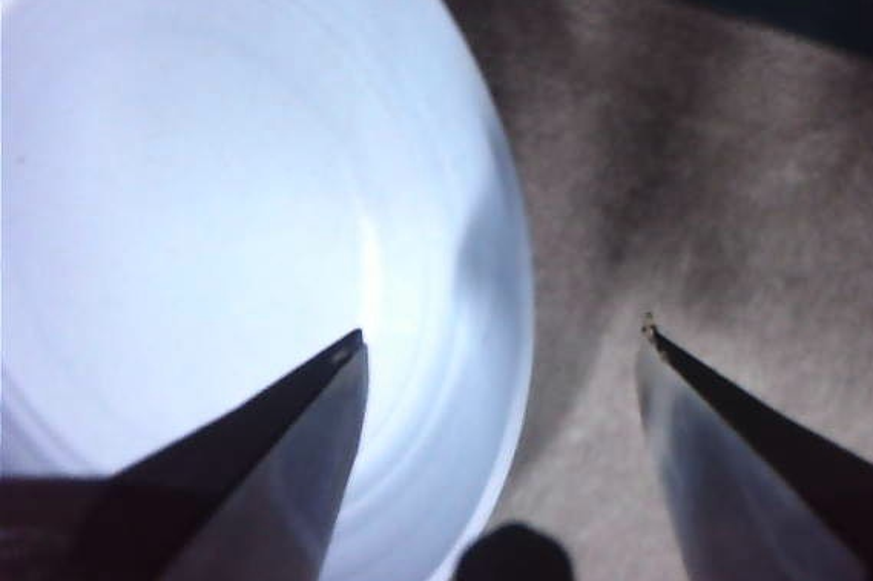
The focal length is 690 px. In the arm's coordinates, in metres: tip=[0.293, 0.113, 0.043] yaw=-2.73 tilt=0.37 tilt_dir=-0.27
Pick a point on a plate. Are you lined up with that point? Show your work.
Plate: at (256, 161)
Going straight down, the gripper lands at: (549, 327)
Offset right in the picture ≈ -0.072 m
Offset up in the picture ≈ 0.035 m
Picture right, in the arm's axes = (cos(yaw), sin(yaw)) = (cos(-2.73), sin(-2.73)) = (-0.916, -0.400)
Picture up, in the arm's axes = (-sin(yaw), cos(yaw)) = (0.400, -0.916)
Move = offset right * picture right + offset up * picture up = -0.072 * (-0.916, -0.400) + 0.035 * (0.400, -0.916) = (0.080, -0.003) m
Target = tip + move = (0.293, 0.113) + (0.080, -0.003) = (0.373, 0.110) m
Distance to move = sqrt(0.080^2 + (-0.003)^2) = 0.080 m
Lined up (within 0.02 m)? 0.080 >= 0.02, so no
